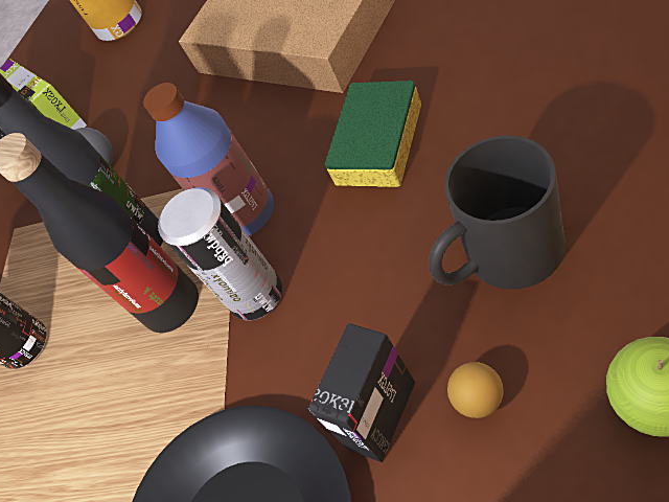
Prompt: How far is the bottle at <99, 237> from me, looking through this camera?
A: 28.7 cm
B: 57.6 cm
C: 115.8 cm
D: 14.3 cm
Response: B

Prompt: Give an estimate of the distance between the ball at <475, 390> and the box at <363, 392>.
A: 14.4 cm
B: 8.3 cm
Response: B

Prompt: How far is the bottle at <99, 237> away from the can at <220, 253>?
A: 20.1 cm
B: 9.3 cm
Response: B

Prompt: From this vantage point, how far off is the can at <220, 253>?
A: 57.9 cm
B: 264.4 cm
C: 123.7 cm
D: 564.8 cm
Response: A

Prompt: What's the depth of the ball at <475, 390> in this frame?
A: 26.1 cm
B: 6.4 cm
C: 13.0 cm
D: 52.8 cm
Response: D

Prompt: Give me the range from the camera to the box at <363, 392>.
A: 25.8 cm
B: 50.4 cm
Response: B

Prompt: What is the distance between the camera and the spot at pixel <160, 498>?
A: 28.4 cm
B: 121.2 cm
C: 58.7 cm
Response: C

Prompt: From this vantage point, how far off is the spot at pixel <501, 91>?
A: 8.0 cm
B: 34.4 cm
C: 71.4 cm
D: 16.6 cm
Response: C

